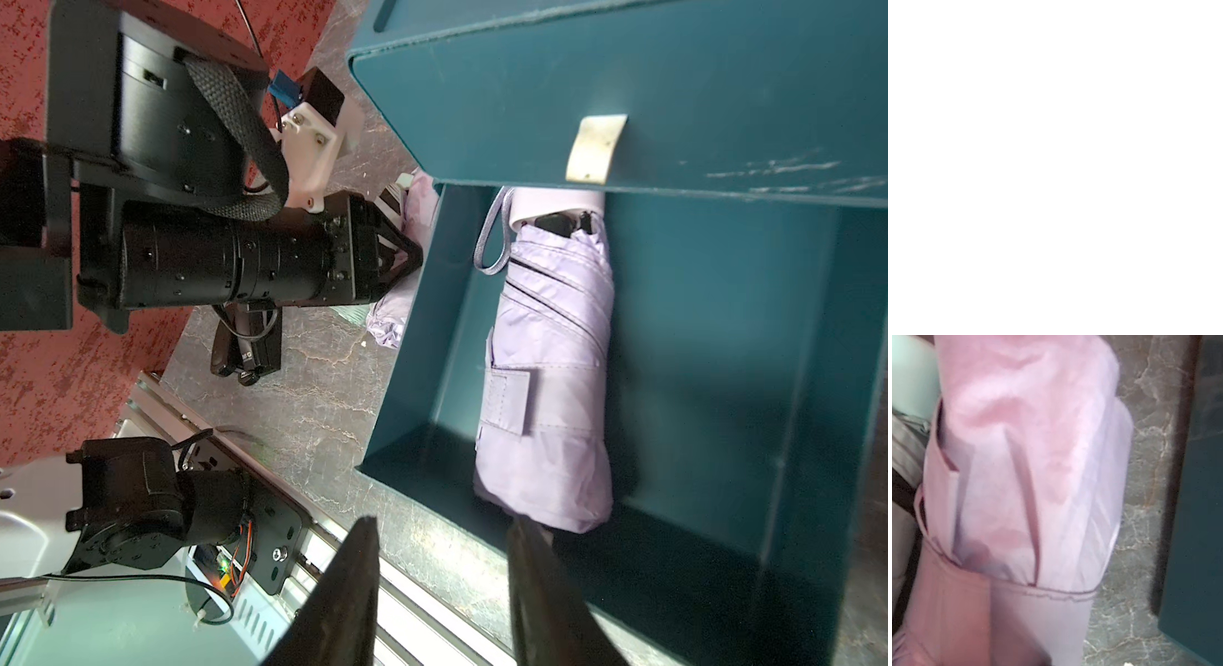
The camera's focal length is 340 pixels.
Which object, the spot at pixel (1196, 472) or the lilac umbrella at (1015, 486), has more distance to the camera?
The spot at pixel (1196, 472)

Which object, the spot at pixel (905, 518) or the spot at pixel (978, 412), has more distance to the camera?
The spot at pixel (905, 518)

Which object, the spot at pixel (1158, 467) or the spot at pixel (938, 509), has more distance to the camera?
The spot at pixel (1158, 467)

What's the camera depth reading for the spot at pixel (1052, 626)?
~0.088 m

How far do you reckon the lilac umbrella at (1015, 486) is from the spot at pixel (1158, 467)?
~0.102 m

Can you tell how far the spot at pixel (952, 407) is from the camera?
~0.076 m

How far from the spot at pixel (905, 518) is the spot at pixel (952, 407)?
~0.040 m

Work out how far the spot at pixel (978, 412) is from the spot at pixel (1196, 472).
~0.105 m

